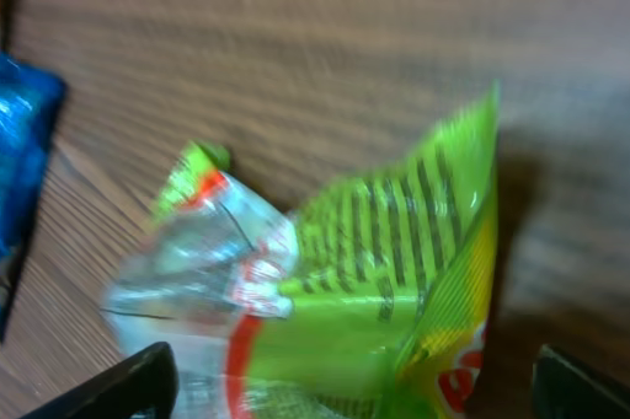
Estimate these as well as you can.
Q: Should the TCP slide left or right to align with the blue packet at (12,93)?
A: Left.
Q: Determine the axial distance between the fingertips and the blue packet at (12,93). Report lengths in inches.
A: Approximately 5.8 in.
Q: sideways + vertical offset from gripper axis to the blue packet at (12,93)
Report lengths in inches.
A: Left by 7.2 in, up by 1.7 in.
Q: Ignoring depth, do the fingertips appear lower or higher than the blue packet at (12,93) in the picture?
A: Lower.
